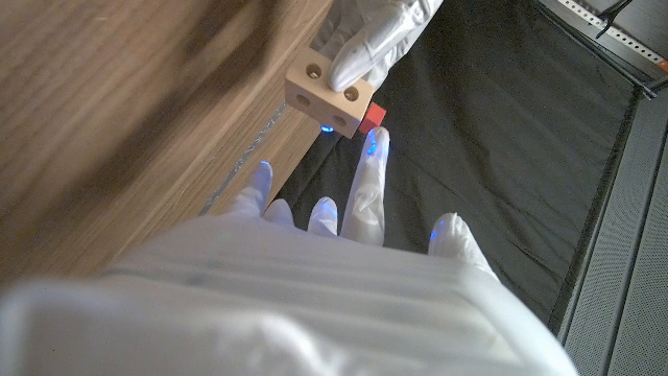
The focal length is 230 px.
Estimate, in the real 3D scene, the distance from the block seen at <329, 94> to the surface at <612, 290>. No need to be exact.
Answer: around 163 cm
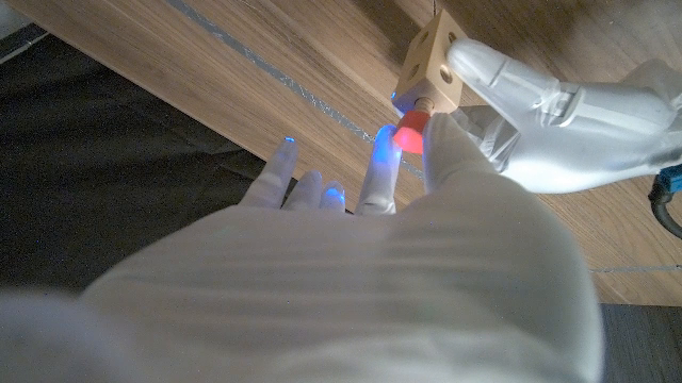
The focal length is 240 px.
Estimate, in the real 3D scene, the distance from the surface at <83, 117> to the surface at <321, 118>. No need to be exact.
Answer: around 45 cm
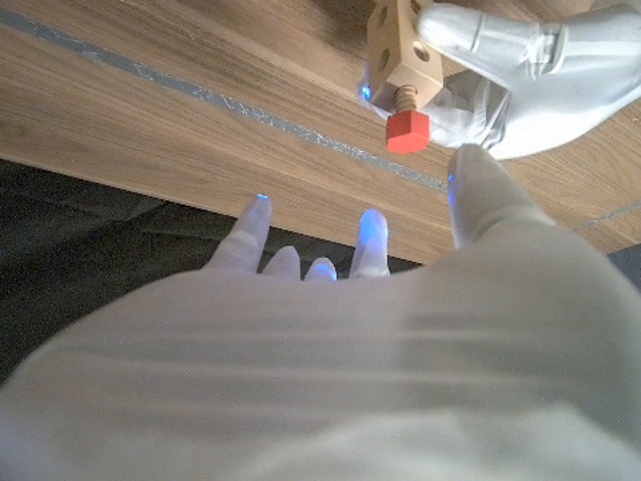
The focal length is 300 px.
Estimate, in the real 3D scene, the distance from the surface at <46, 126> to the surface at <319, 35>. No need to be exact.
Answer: around 38 cm
